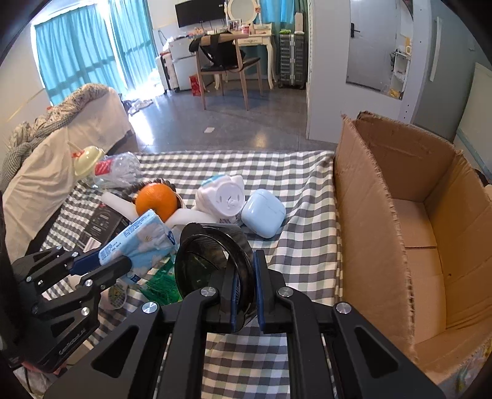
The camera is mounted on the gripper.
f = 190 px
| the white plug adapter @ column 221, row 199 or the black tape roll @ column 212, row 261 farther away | The white plug adapter. |
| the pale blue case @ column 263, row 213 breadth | 49 mm. |
